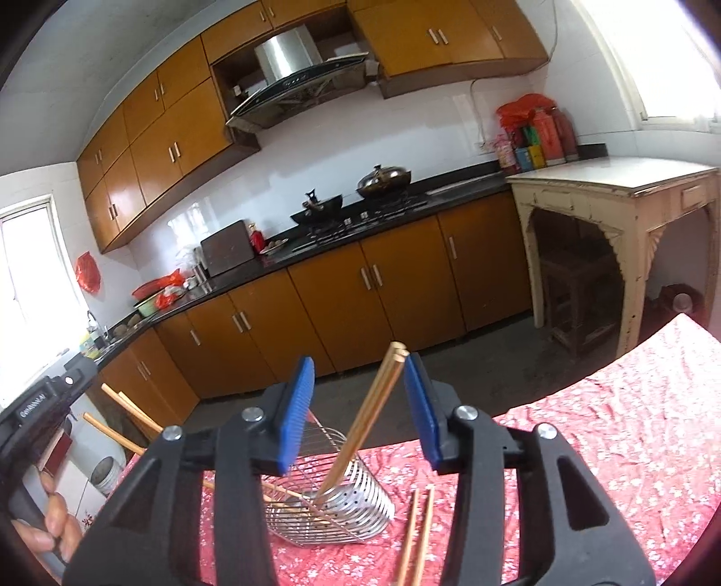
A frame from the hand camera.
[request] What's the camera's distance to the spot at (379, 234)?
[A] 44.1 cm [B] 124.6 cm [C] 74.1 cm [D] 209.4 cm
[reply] [B]
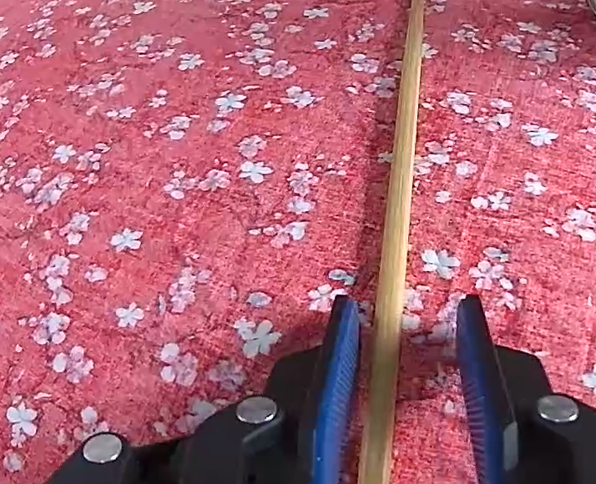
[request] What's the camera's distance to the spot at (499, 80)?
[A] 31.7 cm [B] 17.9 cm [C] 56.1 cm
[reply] [B]
